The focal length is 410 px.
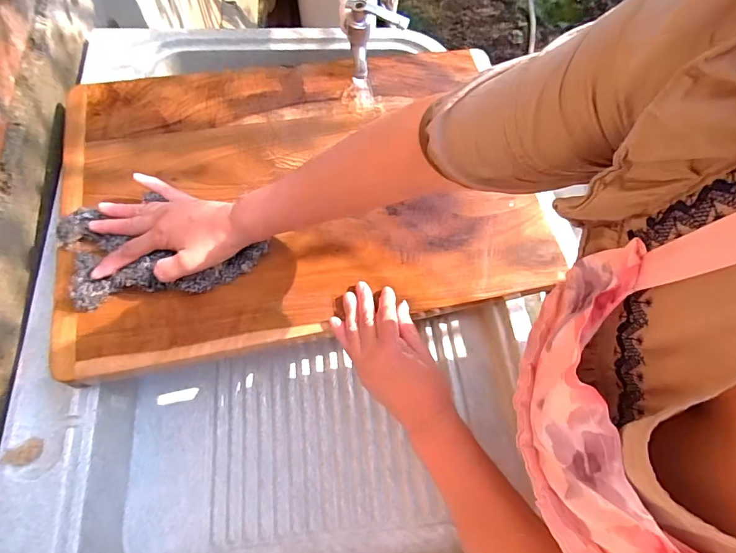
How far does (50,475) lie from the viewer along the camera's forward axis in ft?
1.28

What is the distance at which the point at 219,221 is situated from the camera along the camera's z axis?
0.41 m

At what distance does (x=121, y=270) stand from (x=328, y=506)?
336mm

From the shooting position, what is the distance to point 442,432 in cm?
37.1

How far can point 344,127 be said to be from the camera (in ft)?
1.81

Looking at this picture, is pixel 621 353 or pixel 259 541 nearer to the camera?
pixel 621 353

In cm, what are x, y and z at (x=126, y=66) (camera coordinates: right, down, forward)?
(-36.9, -32.0, 62.4)

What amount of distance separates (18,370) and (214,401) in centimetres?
20.1

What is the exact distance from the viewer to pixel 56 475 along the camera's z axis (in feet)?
1.28

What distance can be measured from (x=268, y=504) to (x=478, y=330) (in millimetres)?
322

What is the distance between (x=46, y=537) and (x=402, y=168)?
456 millimetres

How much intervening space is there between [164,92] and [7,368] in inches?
14.90

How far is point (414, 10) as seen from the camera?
2.14m

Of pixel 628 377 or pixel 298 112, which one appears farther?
pixel 298 112

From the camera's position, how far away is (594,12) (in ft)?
7.11

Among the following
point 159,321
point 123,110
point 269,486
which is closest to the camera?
point 159,321

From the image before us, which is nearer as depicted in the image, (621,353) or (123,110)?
(621,353)

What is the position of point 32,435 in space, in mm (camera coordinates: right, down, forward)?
(-333, 157, 406)

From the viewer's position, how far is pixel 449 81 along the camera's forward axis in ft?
1.99

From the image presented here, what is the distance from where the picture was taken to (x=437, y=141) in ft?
0.98

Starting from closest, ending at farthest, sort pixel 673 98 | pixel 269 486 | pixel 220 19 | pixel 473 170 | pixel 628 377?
pixel 673 98
pixel 628 377
pixel 473 170
pixel 269 486
pixel 220 19

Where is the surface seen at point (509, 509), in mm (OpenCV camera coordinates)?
(112, 184, 323)

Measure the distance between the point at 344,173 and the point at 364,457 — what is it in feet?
1.06
